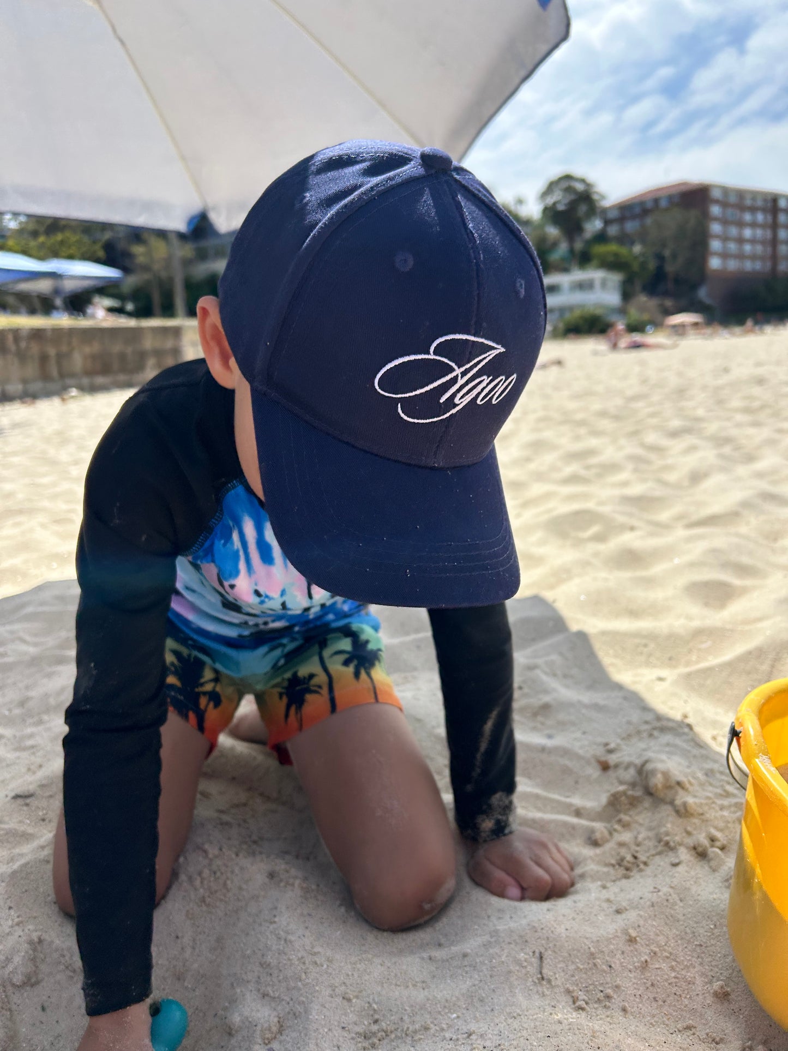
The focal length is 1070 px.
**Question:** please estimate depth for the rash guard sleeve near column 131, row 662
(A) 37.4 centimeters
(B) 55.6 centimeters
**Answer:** B

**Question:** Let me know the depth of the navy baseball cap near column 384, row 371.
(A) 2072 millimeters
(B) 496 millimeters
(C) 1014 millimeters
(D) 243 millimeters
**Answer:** B

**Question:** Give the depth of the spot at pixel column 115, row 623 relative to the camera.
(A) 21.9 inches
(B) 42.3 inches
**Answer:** A

